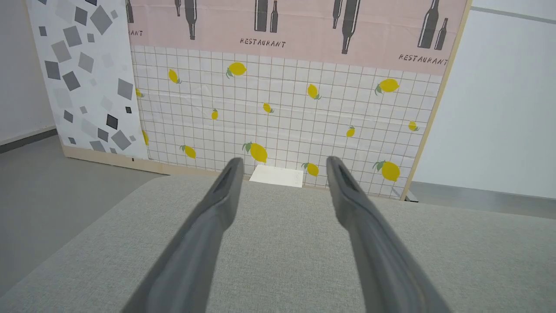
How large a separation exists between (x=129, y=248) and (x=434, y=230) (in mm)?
482

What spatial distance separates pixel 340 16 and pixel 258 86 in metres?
0.384

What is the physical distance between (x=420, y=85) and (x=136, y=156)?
131.7 cm

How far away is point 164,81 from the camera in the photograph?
0.901 meters

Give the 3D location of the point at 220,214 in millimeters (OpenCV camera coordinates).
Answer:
(-21, 24, 79)

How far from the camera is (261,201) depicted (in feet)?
1.318

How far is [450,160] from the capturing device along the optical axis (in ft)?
3.409

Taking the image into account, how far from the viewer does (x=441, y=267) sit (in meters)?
0.282

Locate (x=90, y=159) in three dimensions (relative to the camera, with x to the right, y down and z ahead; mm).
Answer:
(-1024, 62, 1142)

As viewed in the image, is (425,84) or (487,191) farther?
(487,191)

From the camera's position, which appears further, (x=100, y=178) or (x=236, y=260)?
(x=100, y=178)

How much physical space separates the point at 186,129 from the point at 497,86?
1406 mm

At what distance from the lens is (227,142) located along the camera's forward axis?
975 millimetres

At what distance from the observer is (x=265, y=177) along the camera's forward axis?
0.895 metres

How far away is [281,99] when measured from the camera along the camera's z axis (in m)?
0.865

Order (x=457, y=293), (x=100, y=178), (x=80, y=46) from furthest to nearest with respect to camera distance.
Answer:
1. (x=100, y=178)
2. (x=80, y=46)
3. (x=457, y=293)

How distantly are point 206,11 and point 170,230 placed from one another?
78.5cm

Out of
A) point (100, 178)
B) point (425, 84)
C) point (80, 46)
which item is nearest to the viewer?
point (425, 84)

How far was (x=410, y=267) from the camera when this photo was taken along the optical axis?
56mm

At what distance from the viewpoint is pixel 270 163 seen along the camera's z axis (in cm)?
98.5

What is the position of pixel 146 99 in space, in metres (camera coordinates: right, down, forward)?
(-0.581, -0.218, 0.947)

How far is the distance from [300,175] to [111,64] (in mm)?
953
